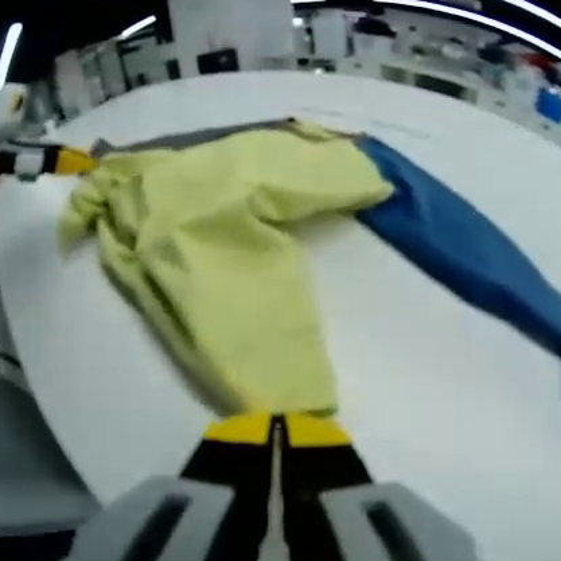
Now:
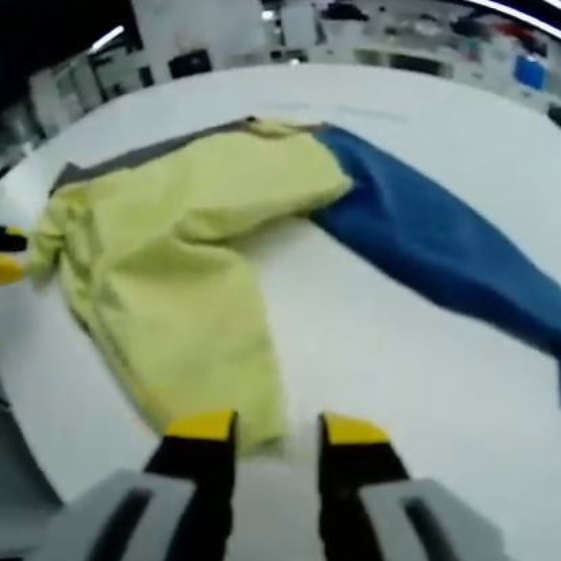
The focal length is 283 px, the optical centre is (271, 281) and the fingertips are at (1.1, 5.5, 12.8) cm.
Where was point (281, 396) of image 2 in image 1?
[331, 371]
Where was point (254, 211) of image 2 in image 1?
[307, 202]
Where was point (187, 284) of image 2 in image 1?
[240, 259]
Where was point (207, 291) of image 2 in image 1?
[262, 267]
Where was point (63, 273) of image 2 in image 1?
[102, 238]
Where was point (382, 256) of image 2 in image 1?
[419, 255]
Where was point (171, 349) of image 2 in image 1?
[228, 315]
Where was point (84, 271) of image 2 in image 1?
[128, 236]
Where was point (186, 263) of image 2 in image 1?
[239, 240]
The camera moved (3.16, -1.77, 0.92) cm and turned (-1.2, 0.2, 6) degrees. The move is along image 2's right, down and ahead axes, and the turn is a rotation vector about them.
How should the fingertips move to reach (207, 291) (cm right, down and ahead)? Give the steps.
Match in image 1: (262, 267)
Lens distortion: small
Corrected for the turn = (262, 267) rotated by (1.2, -0.2, -6) degrees = (259, 262)
Disparity in x = 259 - 207 = 52 px
Pixels from centre = 259 - 271 = -12 px
Depth = (focal length * move right - pixels from centre * move ahead) / disparity = (283 * 3.16 - (-12) * 0.92) / 52 = (894.28 - (-11.04)) / 52 = 905.32 / 52 = 17.4 cm
Right of the camera = (x - centre x) * depth / focal length = (207 - 271) * 17.4 / 283 = -3.9 cm
Down from the camera = (y - centre y) * depth / focal length = (291 - 281) * 17.4 / 283 = 0.6 cm
From the fingertips = (right, down, depth) - fingertips = (-3.9, 0.6, 17.4) - (1.1, 5.5, 12.8) = (-5.0, -4.9, 4.6) cm
Would the fingertips close on that exact spot? no
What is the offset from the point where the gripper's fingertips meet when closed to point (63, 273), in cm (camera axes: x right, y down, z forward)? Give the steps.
Match in image 1: (102, 238)
Lens distortion: too large to triangulate
Depth ~ 20.7 cm
Right of the camera ~ -18.8 cm
Down from the camera ~ -0.7 cm
From the fingertips = (right, down, depth) - fingertips = (-18.8, -0.7, 20.7) - (1.1, 5.5, 12.8) = (-19.9, -6.2, 7.9) cm
Would the fingertips close on that exact spot? no
